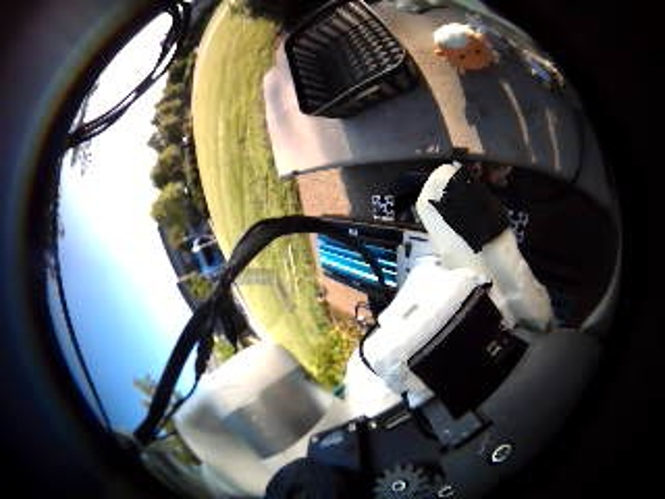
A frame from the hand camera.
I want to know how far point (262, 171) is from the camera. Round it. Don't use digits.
one hundred ninety centimetres
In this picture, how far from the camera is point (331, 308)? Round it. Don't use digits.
two hundred eleven centimetres
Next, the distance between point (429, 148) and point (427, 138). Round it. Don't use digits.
three centimetres
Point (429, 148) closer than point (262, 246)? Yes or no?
no
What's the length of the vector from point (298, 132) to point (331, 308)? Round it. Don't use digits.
two hundred six centimetres
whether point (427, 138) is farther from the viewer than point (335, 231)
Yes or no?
yes
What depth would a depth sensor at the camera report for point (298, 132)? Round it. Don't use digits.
fifty-four centimetres
